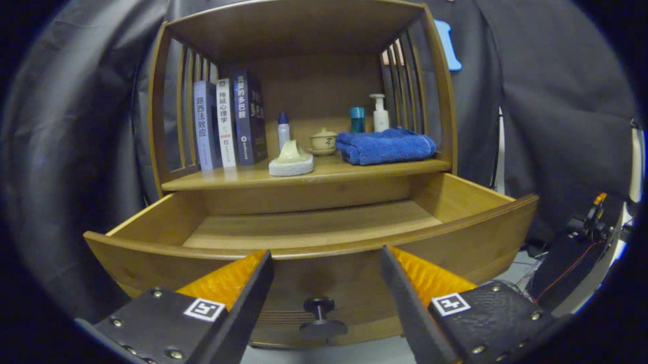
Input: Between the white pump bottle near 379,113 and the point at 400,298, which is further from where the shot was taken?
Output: It's the white pump bottle near 379,113.
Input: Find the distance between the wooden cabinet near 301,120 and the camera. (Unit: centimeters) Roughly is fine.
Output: It's 66 cm away.
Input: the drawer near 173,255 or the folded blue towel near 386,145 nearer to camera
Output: That's the drawer.
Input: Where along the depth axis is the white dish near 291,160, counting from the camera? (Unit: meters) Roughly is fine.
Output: Estimated at 0.35 m.
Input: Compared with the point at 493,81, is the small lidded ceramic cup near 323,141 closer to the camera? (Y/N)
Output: Y
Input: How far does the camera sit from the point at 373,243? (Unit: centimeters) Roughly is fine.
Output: I'd estimate 17 cm.
